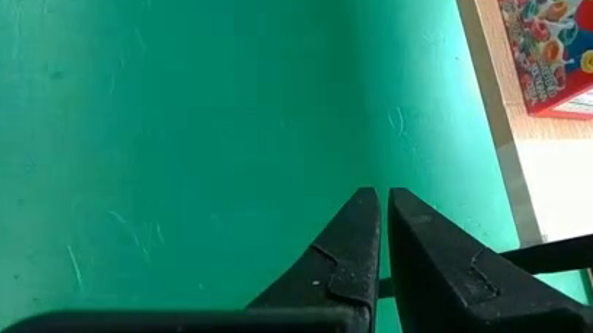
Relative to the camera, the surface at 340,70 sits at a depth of 0.348 m.
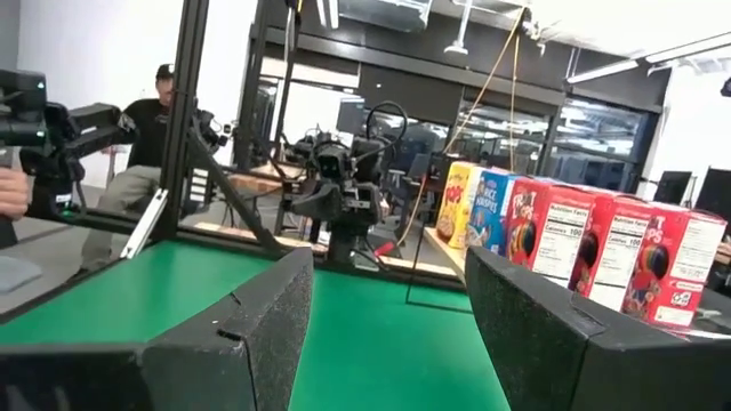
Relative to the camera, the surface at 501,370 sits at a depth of 0.086 m.
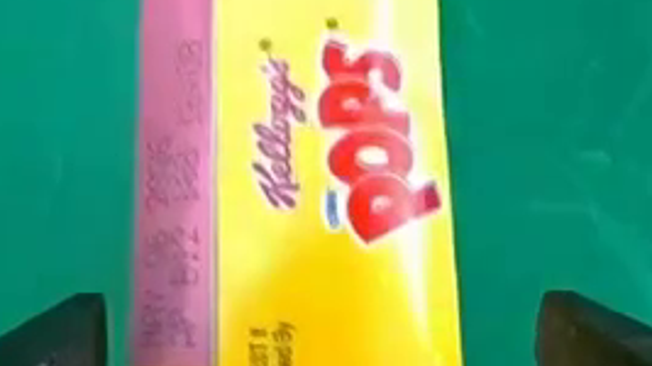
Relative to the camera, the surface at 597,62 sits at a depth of 0.236 m.
